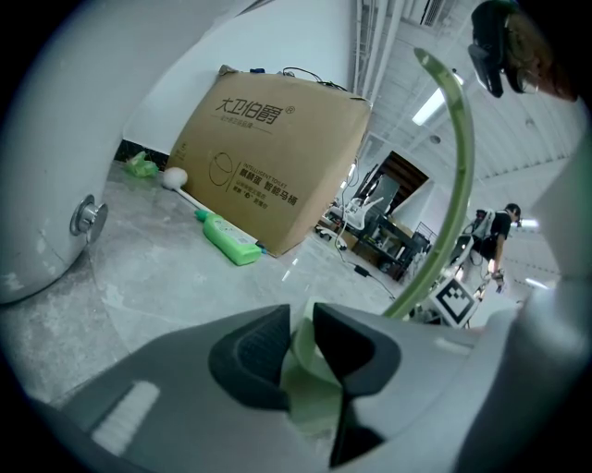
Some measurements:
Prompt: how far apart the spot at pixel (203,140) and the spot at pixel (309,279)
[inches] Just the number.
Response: 28.4

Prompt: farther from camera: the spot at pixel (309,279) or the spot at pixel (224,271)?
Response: spot at pixel (309,279)

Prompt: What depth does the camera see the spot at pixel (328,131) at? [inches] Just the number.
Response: 15.0

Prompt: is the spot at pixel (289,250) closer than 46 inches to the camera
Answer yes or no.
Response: yes

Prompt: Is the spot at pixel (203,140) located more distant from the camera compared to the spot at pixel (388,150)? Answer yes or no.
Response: no

